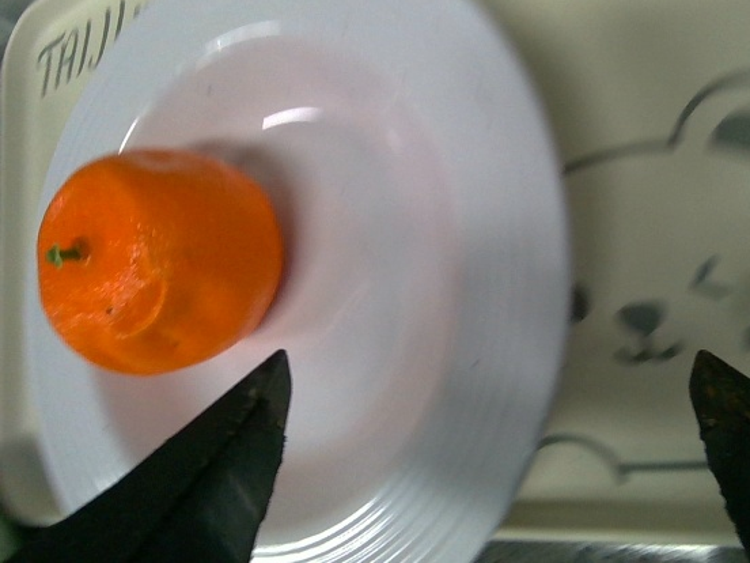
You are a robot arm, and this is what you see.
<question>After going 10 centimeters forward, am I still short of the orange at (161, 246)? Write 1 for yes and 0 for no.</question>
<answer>0</answer>
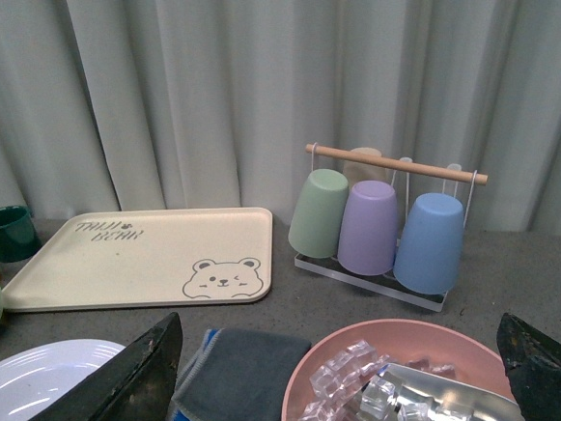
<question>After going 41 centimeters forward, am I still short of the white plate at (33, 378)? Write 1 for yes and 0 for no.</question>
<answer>0</answer>
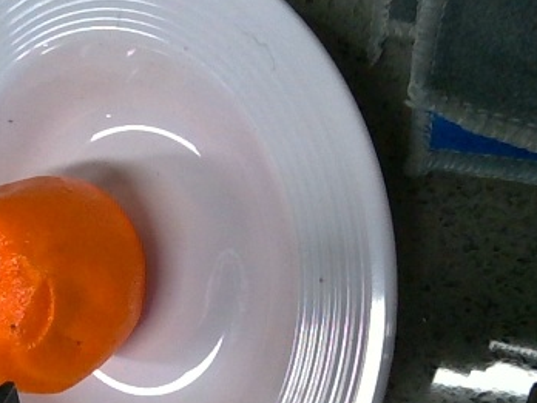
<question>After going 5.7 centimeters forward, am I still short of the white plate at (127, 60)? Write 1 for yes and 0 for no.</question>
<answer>1</answer>
